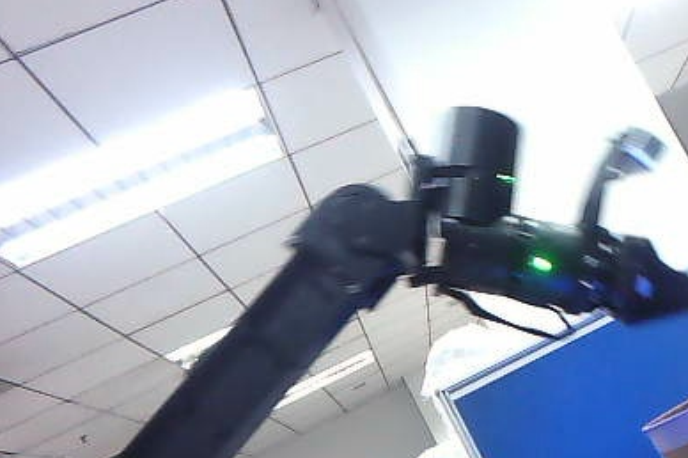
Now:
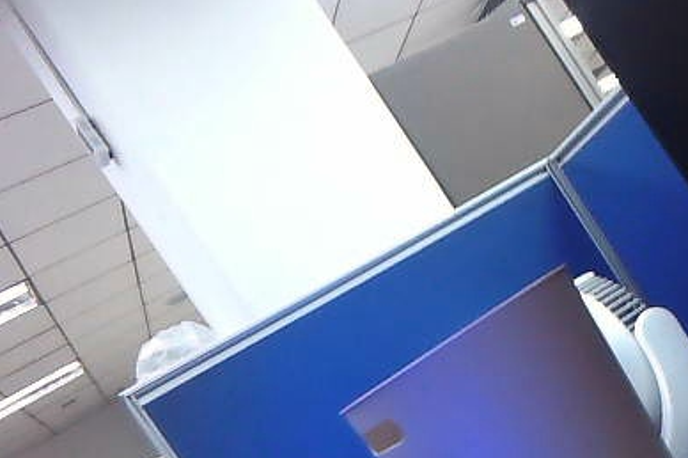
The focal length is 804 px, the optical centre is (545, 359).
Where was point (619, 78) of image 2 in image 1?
out of view
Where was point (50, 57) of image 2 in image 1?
[382, 85]
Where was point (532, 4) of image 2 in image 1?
out of view
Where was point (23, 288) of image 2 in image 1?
hidden
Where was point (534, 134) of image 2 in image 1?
out of view
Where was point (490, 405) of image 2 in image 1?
out of view
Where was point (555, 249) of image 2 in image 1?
out of view
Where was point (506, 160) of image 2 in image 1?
out of view
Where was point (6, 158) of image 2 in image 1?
[335, 172]
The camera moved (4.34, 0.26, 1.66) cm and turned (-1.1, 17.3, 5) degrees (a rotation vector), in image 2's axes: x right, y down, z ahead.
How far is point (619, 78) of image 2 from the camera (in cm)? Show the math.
Same point in image 1: out of view, so can't triangulate
Depth ≈ 68.1 cm
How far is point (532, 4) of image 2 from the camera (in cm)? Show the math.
Same point in image 1: out of view, so can't triangulate
Depth ≈ 228.3 cm
